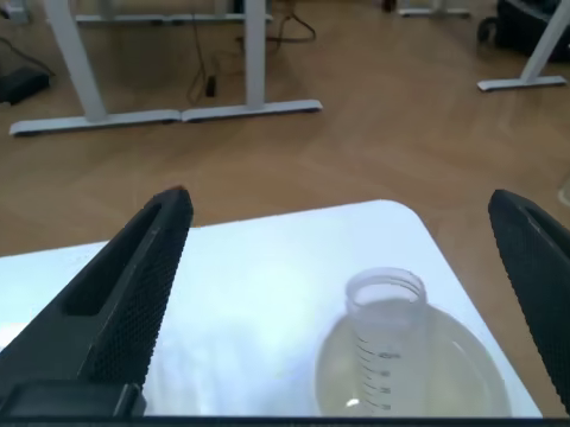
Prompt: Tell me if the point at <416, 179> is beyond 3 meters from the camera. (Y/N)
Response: N

